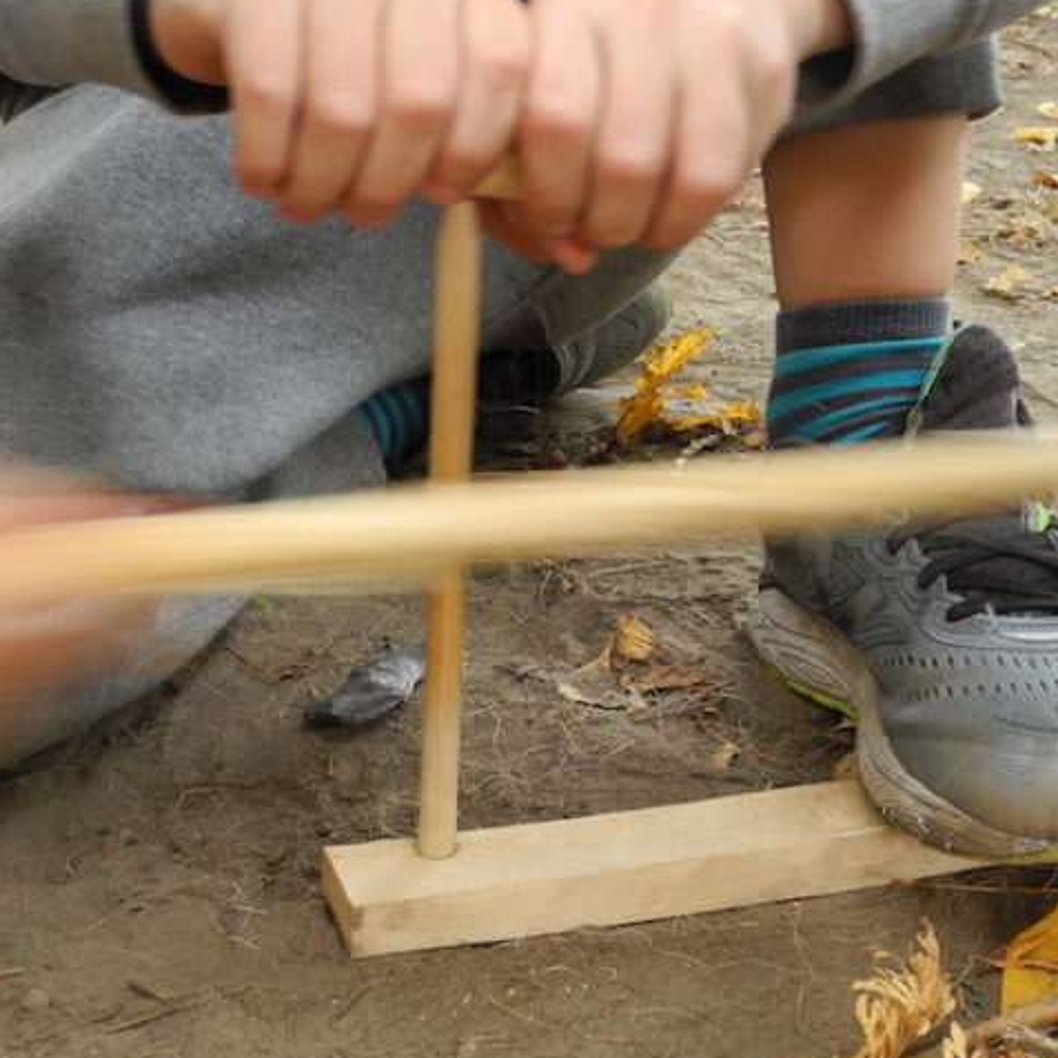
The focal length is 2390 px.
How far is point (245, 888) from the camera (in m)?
0.720
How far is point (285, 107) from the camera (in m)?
0.560
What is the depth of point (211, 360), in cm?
79.0
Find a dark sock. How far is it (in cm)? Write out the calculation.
Pixel: (855, 369)
Opposite edges: (770, 418), (948, 316)
Apparent span = √((948 - 770)² + (418 - 316)²) = 205 px
True span ≈ 6.7 cm
Depth = focal length · true span / apparent span = 2390 · 6.7 / 205 = 78.1 cm
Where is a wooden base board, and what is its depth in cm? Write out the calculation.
Pixel: (624, 870)
Opposite edges: (329, 901), (983, 866)
Apparent span = √((983 - 329)² + (901 - 866)²) = 655 px
True span ≈ 19.4 cm
Depth = focal length · true span / apparent span = 2390 · 19.4 / 655 = 70.8 cm
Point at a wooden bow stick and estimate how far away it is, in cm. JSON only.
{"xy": [626, 513], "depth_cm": 55.9}
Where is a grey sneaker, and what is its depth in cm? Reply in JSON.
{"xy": [988, 668], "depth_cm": 72.8}
